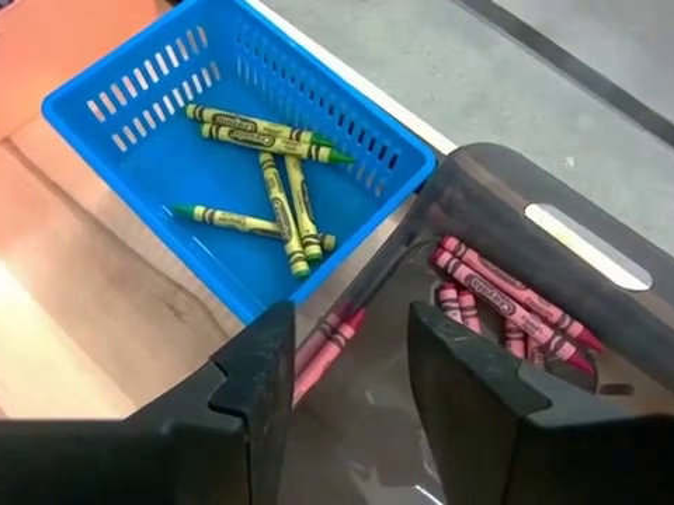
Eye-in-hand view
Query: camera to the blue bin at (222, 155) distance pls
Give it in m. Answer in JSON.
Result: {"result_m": 0.260}
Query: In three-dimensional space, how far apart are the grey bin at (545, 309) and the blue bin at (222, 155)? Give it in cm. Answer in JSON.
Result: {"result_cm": 19.1}
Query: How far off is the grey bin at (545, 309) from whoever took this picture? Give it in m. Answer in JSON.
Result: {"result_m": 0.229}
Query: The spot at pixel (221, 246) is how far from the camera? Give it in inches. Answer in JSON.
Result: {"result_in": 9.6}
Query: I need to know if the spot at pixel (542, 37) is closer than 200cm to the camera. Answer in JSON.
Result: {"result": true}
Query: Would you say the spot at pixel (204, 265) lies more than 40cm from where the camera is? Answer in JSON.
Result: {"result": false}
